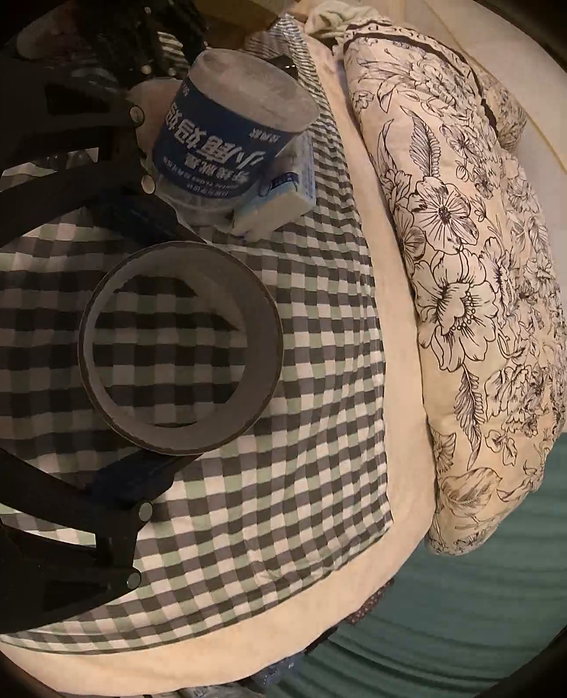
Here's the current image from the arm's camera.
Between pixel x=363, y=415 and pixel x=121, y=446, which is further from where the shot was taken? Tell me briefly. Probably pixel x=363, y=415.
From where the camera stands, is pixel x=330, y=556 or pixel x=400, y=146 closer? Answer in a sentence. Pixel x=330, y=556 is closer.
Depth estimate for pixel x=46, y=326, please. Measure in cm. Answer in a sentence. It's roughly 8.5cm from the lens.
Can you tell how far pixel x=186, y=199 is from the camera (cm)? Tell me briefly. 11.6cm, roughly.
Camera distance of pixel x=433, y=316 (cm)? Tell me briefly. Roughly 27.2cm from the viewpoint.
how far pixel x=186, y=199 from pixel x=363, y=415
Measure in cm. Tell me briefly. 18.6cm or so.
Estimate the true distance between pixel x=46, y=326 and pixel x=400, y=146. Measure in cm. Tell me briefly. 40.0cm
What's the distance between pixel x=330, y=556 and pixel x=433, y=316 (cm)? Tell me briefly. Around 26.5cm, point to point.
